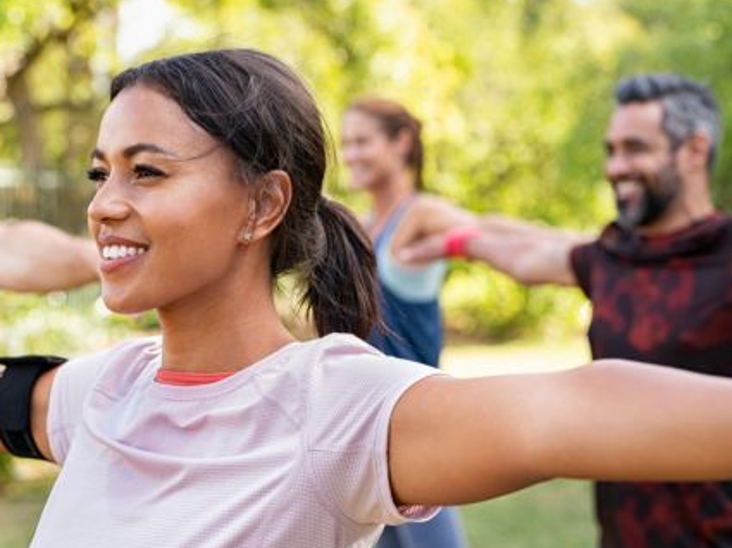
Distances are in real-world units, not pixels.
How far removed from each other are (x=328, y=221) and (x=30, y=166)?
15.4m

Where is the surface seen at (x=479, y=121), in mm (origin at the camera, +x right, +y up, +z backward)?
(1851, 2484, -21517)

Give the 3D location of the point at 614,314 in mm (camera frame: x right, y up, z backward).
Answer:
(655, -107, -3484)

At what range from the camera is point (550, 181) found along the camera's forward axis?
21.2 meters

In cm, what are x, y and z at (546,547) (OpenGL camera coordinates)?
(106, -161, -771)

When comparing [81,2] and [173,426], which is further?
[81,2]

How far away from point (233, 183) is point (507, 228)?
265cm

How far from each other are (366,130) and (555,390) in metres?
3.42

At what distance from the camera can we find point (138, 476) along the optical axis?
1.78 m

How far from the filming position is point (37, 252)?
10.7ft

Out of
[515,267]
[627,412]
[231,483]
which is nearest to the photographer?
[627,412]

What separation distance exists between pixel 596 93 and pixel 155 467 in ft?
29.4

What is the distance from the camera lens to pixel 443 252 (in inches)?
174

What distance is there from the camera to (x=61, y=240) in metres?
3.23

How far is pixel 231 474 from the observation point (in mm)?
1692

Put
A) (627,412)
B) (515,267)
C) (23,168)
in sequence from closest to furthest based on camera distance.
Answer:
(627,412) → (515,267) → (23,168)

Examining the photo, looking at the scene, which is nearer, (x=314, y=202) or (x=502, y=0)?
(x=314, y=202)

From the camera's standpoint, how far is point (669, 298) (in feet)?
11.1

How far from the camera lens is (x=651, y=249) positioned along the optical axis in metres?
3.49

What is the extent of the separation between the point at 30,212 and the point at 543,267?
451 inches

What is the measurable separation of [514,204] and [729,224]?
712 inches

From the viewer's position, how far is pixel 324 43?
17.4 meters

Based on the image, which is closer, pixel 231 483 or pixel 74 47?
pixel 231 483
